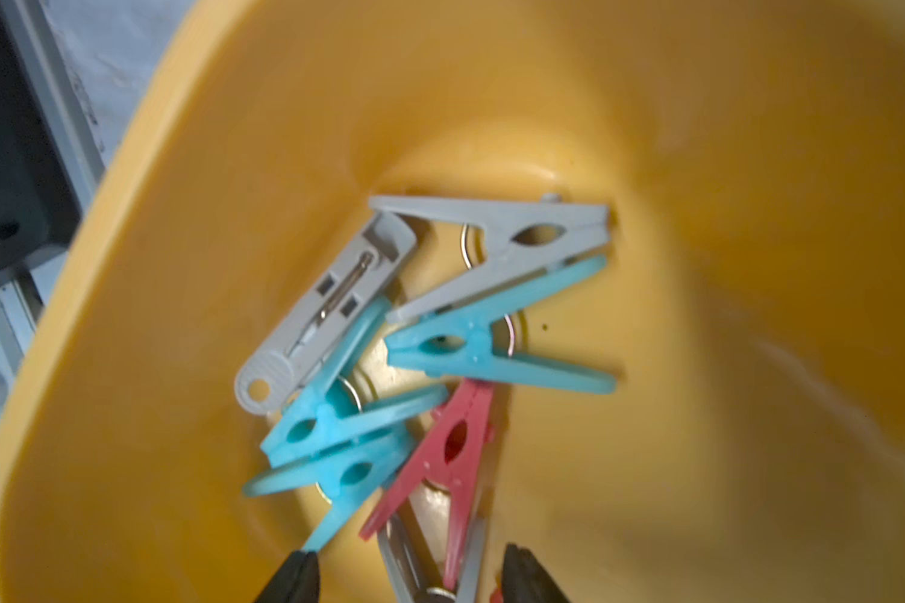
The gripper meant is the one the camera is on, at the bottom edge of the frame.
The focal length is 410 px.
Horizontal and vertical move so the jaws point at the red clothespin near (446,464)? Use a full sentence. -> To line the gripper up with the red clothespin near (446,464), it should move 0.8 cm to the right and 1.4 cm up.
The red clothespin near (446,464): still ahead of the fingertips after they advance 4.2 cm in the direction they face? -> no
